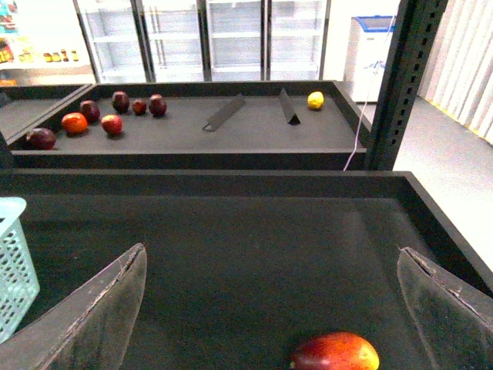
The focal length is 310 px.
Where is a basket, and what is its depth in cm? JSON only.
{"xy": [15, 255], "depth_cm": 44.6}
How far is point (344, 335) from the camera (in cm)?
42.4
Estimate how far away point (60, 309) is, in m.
0.067
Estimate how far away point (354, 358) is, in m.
0.388
